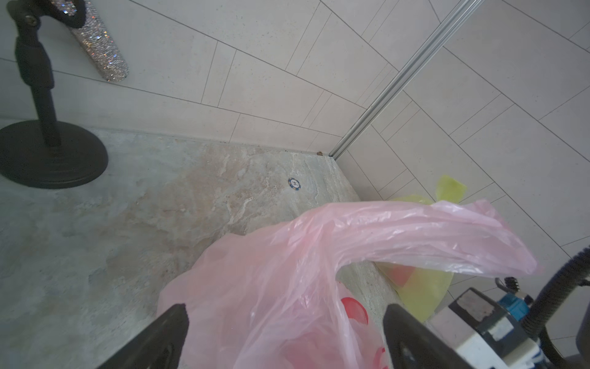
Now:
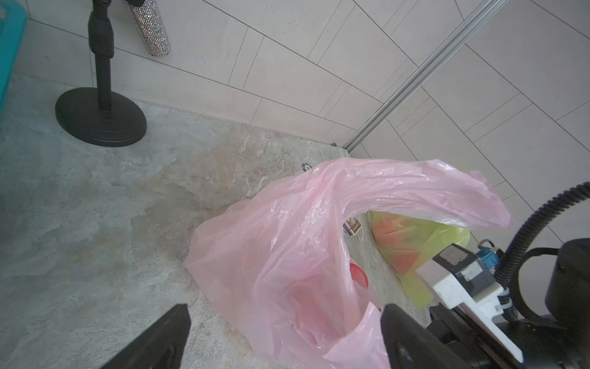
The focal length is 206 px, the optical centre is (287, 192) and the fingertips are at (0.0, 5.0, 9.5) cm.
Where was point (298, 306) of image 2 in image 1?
out of view
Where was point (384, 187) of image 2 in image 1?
[382, 238]
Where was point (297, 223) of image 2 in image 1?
[281, 288]
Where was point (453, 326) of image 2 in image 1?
out of view
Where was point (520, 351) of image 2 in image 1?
out of view
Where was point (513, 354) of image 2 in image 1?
out of view
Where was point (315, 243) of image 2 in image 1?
[305, 303]
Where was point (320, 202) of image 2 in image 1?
[306, 260]
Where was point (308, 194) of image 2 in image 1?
[291, 251]
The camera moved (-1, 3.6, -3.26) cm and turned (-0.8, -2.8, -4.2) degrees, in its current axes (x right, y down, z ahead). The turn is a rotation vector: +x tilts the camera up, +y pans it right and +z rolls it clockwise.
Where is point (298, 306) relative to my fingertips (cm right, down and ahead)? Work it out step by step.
In image 1: out of view, so can't triangulate
Depth by eye ≈ 19.9 cm
Right of the camera ≈ 1.0 cm
Down from the camera ≈ 10.3 cm
From the fingertips = (right, down, depth) - fingertips = (1.0, 10.3, 19.9) - (0.0, 5.0, 9.5) = (1.0, 5.3, 10.4) cm
Between the fingers? no
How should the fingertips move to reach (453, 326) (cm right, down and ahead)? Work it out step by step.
In image 1: out of view, so can't triangulate
Depth by eye ≈ 21.3 cm
Right of the camera ≈ 17.2 cm
Down from the camera ≈ 13.0 cm
From the fingertips = (right, down, depth) - fingertips = (17.2, 13.0, 21.3) - (0.0, 5.0, 9.5) = (17.2, 8.0, 11.8) cm
Between the fingers? no
